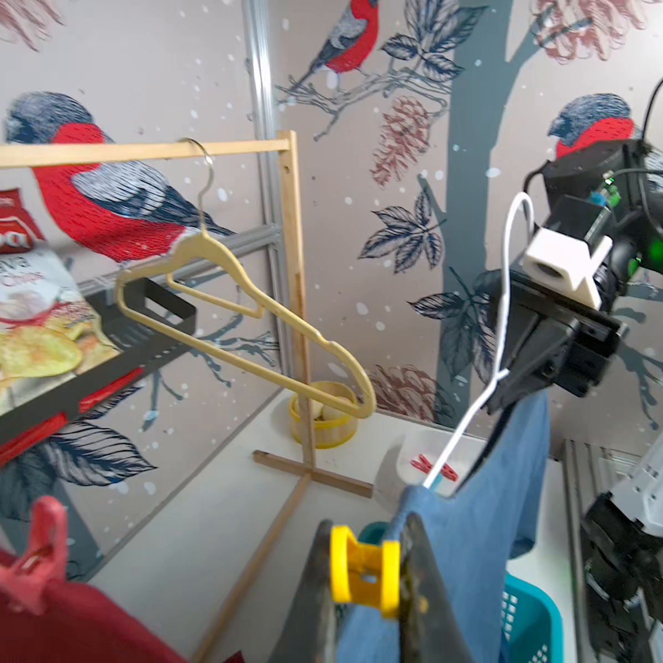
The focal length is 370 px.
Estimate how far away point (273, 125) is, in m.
0.856
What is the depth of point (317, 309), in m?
1.006
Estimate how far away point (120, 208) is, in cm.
61.6
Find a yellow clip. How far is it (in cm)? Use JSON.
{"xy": [356, 560], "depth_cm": 8.1}
